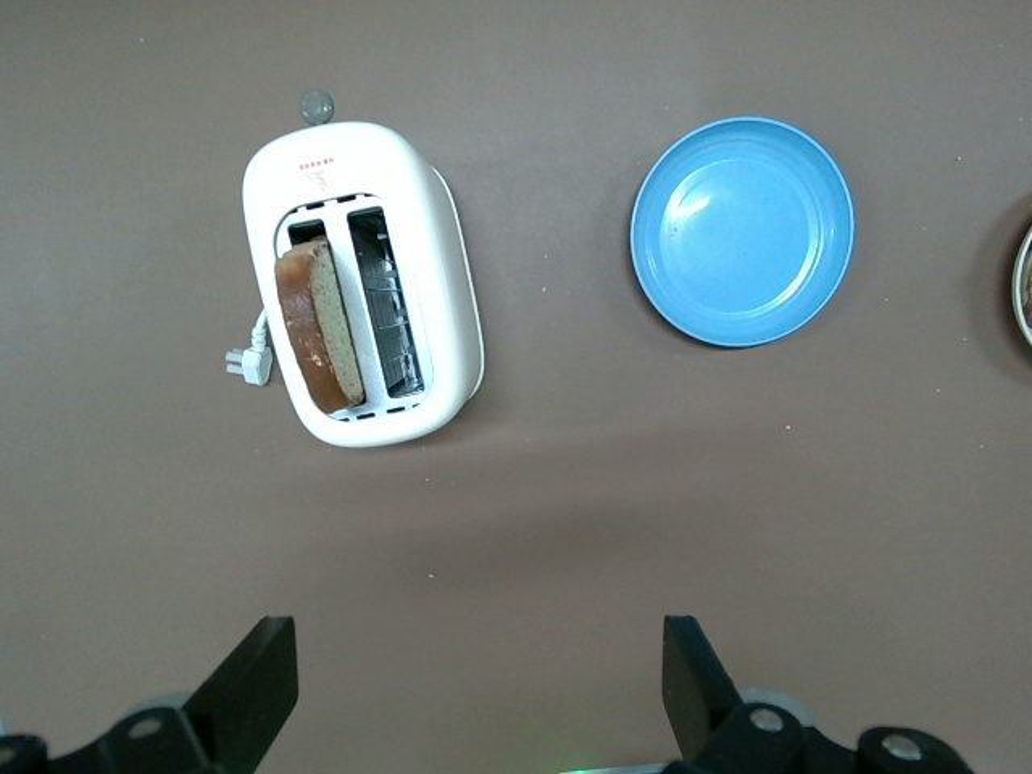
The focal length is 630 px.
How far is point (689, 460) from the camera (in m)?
0.607
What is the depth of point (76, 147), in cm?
56.7
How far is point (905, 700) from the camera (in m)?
0.645
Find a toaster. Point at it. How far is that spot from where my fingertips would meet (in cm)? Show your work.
Where the fingertips would meet: pixel (481, 630), depth: about 16.4 cm
Toaster: pixel (431, 242), depth: about 42.7 cm
Forward = object depth - fingertip depth = 42.7 - 16.4 = 26.3 cm
Right of the fingertips: about -5.1 cm
Down from the fingertips: about -16.6 cm
Straight-line distance = sqrt(forward^2 + right^2 + down^2) = sqrt(26.3^2 + (-5.1)^2 + (-16.6)^2) = 31.5 cm
